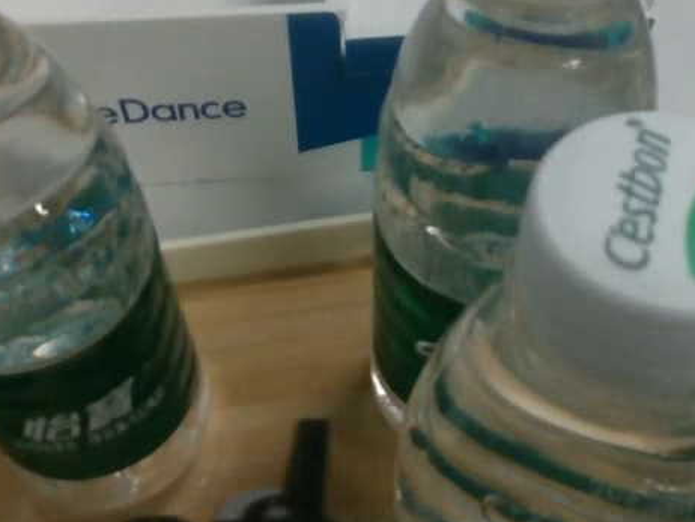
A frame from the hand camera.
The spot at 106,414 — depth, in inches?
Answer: 8.8 in
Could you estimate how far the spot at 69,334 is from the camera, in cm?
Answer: 19.7 cm
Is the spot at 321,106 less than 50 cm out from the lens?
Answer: yes
